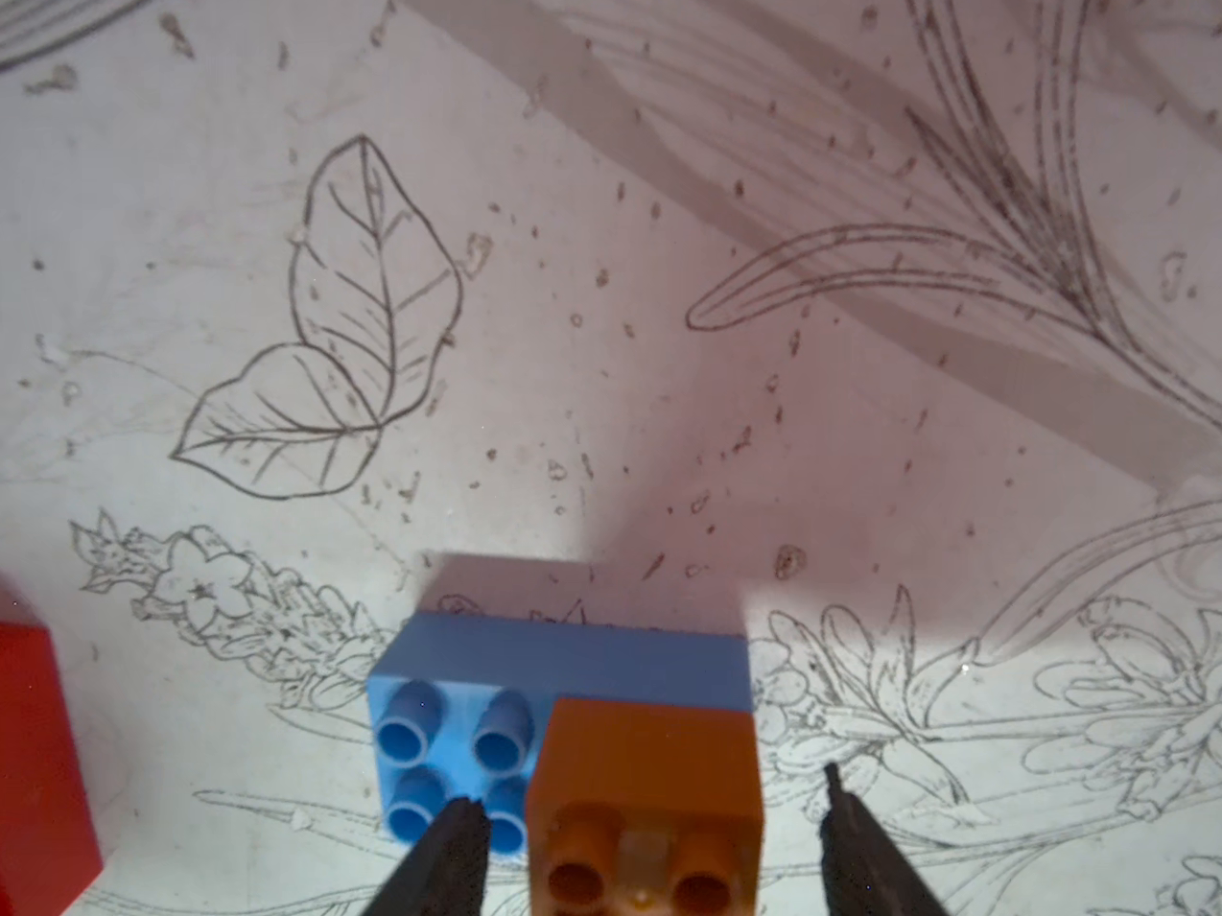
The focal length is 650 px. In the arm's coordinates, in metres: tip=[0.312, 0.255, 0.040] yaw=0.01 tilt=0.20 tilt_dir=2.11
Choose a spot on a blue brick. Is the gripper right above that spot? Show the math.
Blue brick: pixel (542, 659)
Spot straight below the gripper: (654, 835)
Error right in the image ~ -0.022 m
Error up in the image ~ 0.013 m
Image right, in the arm's axes = (cos(yaw), sin(yaw)) = (cos(0.01), sin(0.01)) = (1.000, 0.010)
Image up, in the arm's axes = (-sin(yaw), cos(yaw)) = (-0.010, 1.000)
Move = error right * image right + error up * image up = -0.022 * (1.000, 0.010) + 0.013 * (-0.010, 1.000) = (-0.022, 0.013) m
Goal = tip + move = (0.312, 0.255) + (-0.022, 0.013) = (0.290, 0.268) m
Length of the move = sqrt((-0.022)**2 + 0.013**2) = 0.026 m
Lined up (within 0.02 m)? 0.026 >= 0.02, so no
